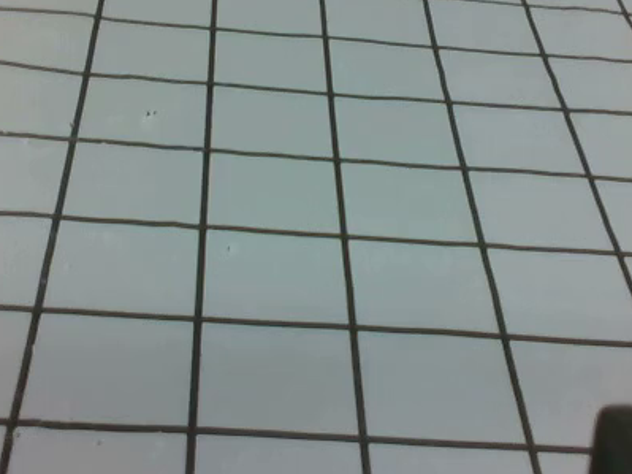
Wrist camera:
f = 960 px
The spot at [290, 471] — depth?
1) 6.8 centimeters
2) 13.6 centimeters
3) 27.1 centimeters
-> 3) 27.1 centimeters
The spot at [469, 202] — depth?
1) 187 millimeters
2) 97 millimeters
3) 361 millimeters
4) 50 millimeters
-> 3) 361 millimeters
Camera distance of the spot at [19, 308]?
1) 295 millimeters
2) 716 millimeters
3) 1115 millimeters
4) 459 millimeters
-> 1) 295 millimeters
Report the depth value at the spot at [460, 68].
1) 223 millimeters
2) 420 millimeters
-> 2) 420 millimeters
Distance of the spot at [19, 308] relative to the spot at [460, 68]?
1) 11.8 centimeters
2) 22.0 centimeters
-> 2) 22.0 centimeters
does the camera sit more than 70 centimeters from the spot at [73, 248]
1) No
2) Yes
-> 1) No
